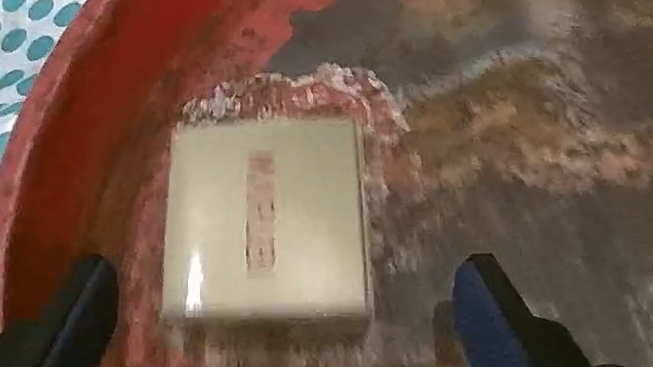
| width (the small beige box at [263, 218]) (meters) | 0.042 |
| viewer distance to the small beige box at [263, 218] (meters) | 0.122 |
